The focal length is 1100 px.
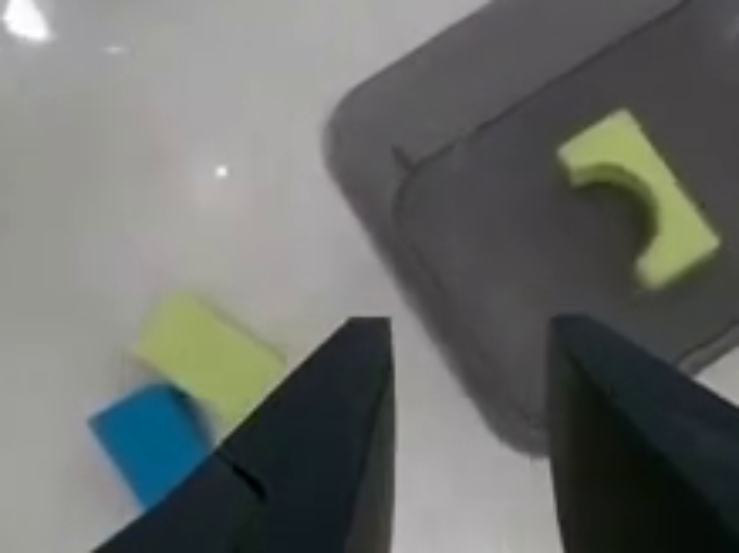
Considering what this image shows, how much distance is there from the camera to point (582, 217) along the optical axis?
422mm

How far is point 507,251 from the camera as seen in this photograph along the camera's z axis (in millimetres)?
424

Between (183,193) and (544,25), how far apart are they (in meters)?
0.164

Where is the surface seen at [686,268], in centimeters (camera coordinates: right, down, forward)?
(11.5, -0.3, 39.8)

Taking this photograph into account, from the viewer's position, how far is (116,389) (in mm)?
441

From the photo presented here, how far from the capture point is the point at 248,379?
0.416 m

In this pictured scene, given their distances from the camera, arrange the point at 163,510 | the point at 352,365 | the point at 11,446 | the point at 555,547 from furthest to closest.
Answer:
the point at 11,446 > the point at 555,547 > the point at 352,365 > the point at 163,510

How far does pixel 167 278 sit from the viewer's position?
1.469 feet

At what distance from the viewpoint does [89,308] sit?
450 millimetres

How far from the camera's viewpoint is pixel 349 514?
69 millimetres

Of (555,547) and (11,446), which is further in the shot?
(11,446)

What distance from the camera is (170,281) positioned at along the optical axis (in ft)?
1.466

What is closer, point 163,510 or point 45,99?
point 163,510

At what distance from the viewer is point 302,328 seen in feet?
1.425

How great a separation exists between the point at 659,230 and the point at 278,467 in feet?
1.081

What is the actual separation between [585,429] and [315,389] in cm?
2.3

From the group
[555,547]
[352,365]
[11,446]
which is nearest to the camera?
[352,365]

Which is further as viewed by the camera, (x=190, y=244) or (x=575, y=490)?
(x=190, y=244)

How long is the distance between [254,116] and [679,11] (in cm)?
17.8

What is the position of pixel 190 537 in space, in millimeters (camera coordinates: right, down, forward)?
(-10, 15, 65)

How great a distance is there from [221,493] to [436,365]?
35.4 cm

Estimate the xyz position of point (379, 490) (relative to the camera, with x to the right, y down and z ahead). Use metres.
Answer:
(0.001, 0.016, 0.082)
